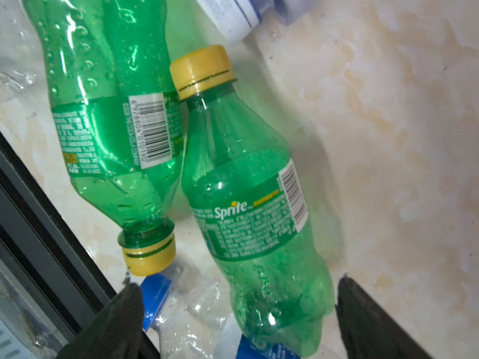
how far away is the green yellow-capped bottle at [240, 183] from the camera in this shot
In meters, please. 0.114 meters
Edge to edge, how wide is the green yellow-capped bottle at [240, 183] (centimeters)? 5.4 centimeters
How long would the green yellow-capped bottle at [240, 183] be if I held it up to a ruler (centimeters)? 15.4 centimeters
